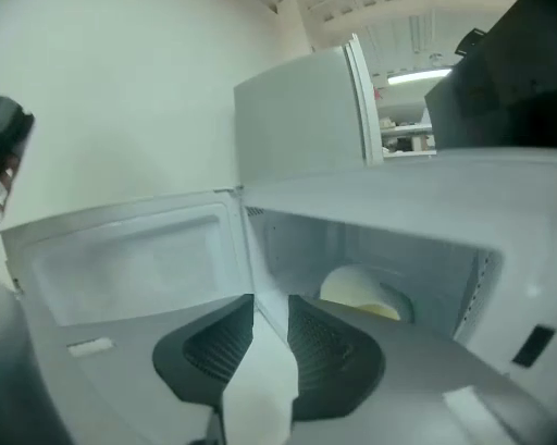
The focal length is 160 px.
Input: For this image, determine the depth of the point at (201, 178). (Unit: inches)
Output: 26.0
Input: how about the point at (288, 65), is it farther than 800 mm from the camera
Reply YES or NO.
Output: NO
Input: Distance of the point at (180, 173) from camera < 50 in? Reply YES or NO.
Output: YES
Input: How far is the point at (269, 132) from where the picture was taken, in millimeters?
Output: 594
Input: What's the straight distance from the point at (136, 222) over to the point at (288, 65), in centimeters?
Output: 71.2
